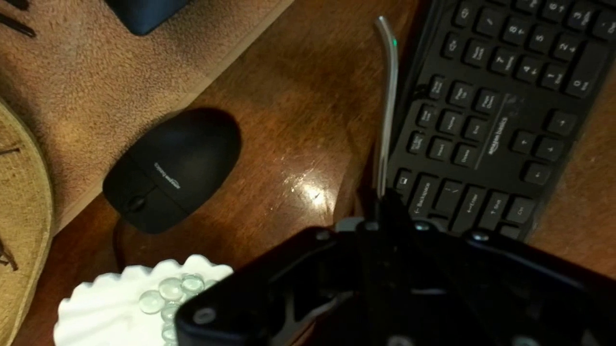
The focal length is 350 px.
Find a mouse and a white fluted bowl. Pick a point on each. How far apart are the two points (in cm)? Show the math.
Mouse: at (175, 168), depth ≈ 23.9 cm
White fluted bowl: at (96, 307), depth ≈ 26.2 cm
Gap across the image ≈ 12.3 cm
Depth gap = 26.2 − 23.9 = 2.3 cm
Straight-line distance = √(gap across the image² + depth gap²) = √(12.3² + 2.3²) = 12.5 cm
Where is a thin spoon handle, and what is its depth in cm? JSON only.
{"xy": [390, 91], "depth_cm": 16.1}
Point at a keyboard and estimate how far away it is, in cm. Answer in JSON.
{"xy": [510, 120], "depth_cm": 24.3}
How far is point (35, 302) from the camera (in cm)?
29.1
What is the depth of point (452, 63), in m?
0.23
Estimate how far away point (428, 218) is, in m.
0.26
